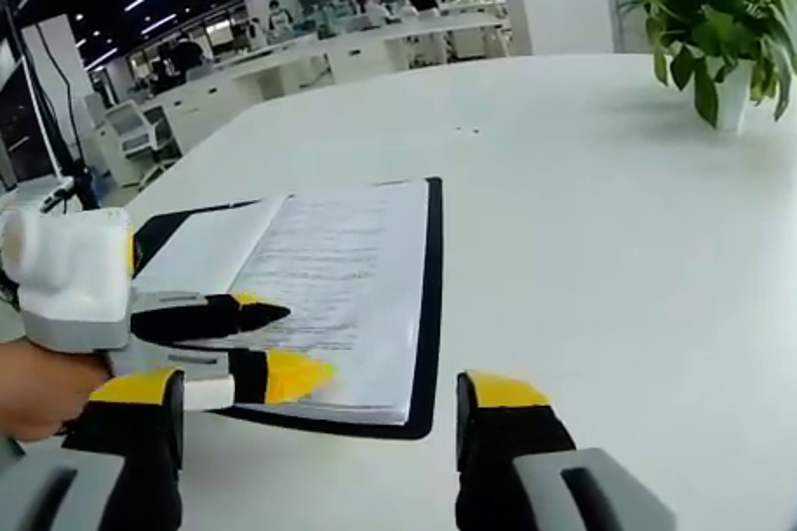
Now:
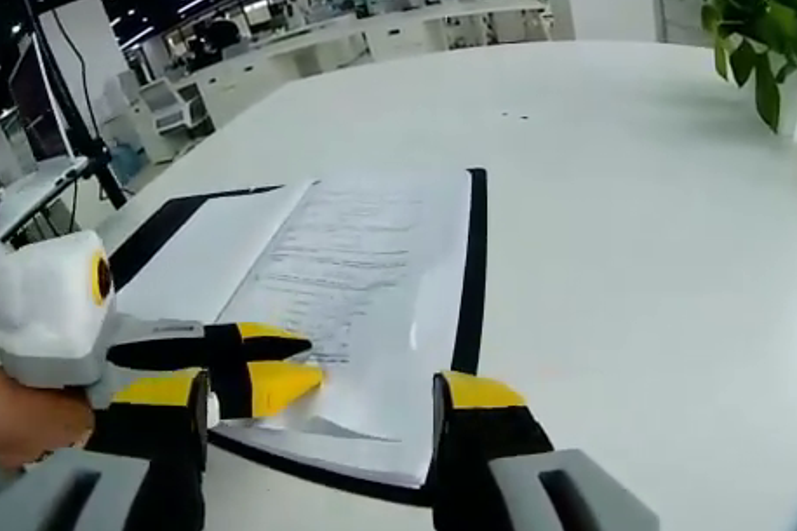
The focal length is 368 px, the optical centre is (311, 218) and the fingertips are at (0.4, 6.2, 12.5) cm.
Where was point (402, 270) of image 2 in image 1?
[375, 264]
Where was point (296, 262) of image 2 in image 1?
[280, 261]
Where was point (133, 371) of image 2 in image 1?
[150, 345]
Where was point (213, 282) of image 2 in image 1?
[207, 282]
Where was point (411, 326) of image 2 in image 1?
[382, 311]
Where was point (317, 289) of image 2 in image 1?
[301, 281]
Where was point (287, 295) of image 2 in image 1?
[275, 287]
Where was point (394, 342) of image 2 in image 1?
[370, 323]
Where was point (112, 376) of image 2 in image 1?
[134, 346]
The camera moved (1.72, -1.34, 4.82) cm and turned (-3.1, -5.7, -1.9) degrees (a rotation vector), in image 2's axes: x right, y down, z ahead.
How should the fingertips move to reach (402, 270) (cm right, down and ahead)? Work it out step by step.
Same point in image 1: (375, 264)
Lens distortion: small
With the camera's turn undone = (375, 264) rotated by (3.1, 5.7, 1.9) degrees = (412, 247)
Parallax in y = 247 - 270 = -23 px
Pixels from centre = 247 - 218 = 29 px
Depth = (focal length * move down - pixels from centre * move ahead) / parallax = (368 * (-1.34) - 29 * 4.82) / (-23) = (-493.12 - 139.78) / (-23) = -632.9 / (-23) = 27.5 cm
Right of the camera ~ 7.0 cm
Down from the camera ~ 4.0 cm
Offset = (right, down, depth) - fingertips = (7.0, 4.0, 27.5) - (0.4, 6.2, 12.5) = (6.6, -2.2, 15.0) cm
Between the fingers? no
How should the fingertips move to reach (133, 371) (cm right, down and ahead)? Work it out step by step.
Same point in image 1: (150, 345)
Lens distortion: too large to triangulate
Depth ~ 17.6 cm
Right of the camera ~ -10.0 cm
Down from the camera ~ 8.6 cm
Offset = (right, down, depth) - fingertips = (-10.0, 8.6, 17.6) - (0.4, 6.2, 12.5) = (-10.4, 2.4, 5.1) cm
Between the fingers? no
